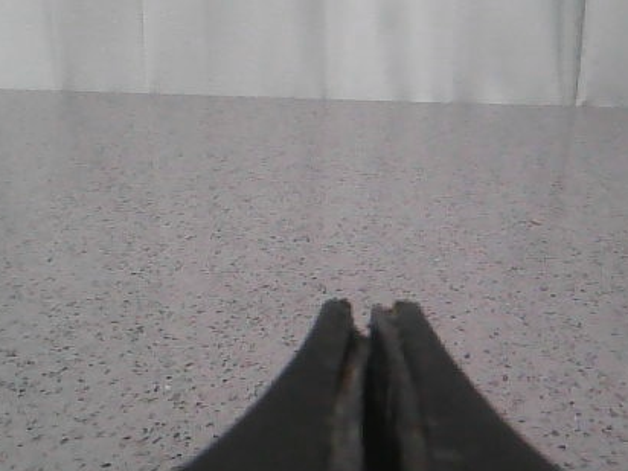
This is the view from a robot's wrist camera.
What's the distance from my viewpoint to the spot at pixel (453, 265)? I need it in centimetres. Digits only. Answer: 39.3
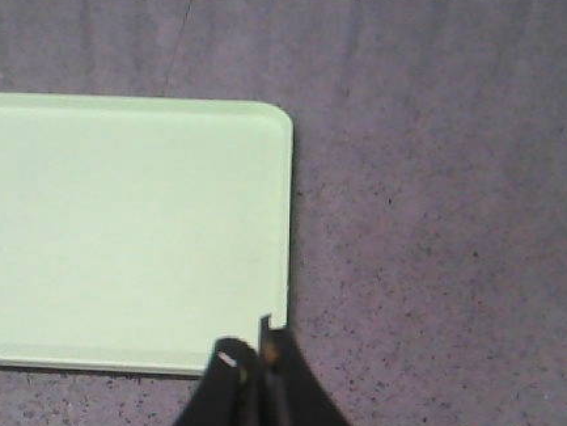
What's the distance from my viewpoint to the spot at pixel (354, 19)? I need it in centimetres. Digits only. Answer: 66.7
